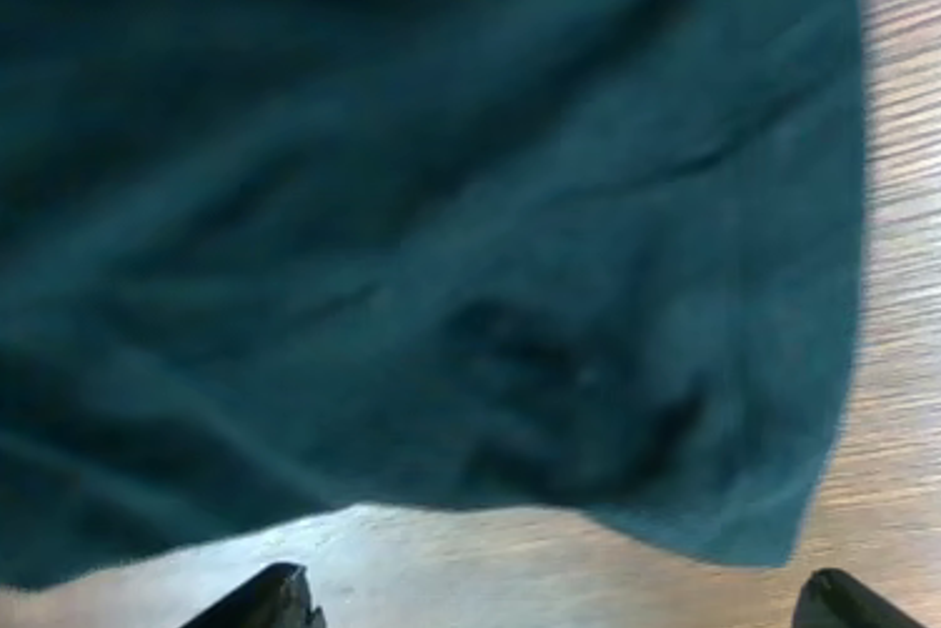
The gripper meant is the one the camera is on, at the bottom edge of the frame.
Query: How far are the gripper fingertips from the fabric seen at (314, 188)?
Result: approx. 4.5 in
